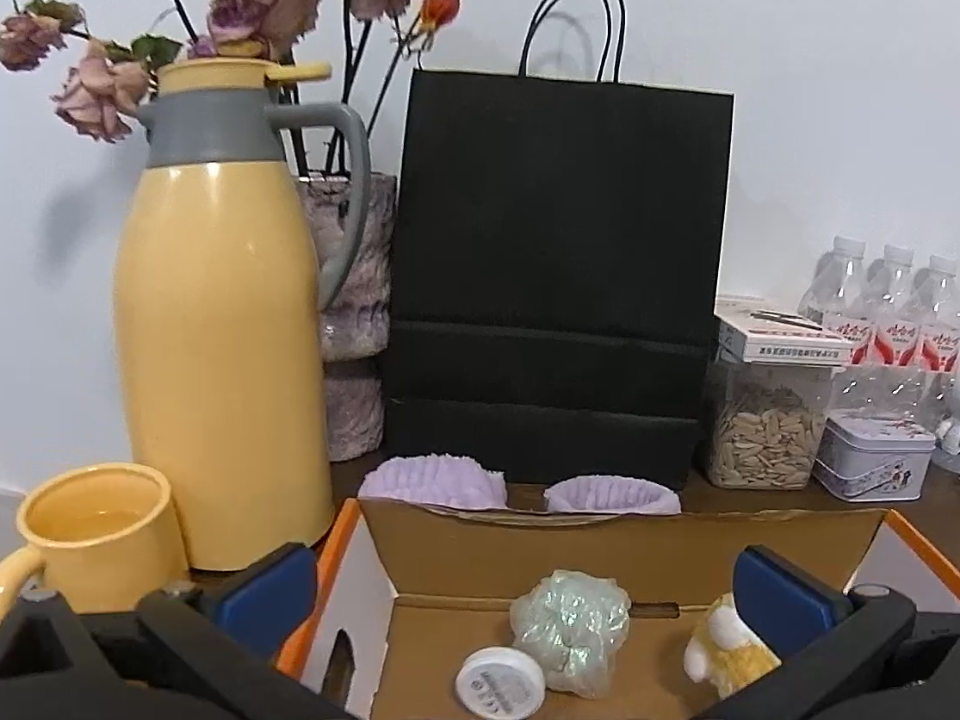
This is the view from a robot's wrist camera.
<question>Seen from behind a backlit sign showing this photo, does the yellow-and-white plush toy appear to the right or left of the white round jar?</question>
<answer>left</answer>
<question>If this photo were rotated 180 degrees, which side would the yellow-and-white plush toy be on, right or left?</question>
<answer>left</answer>
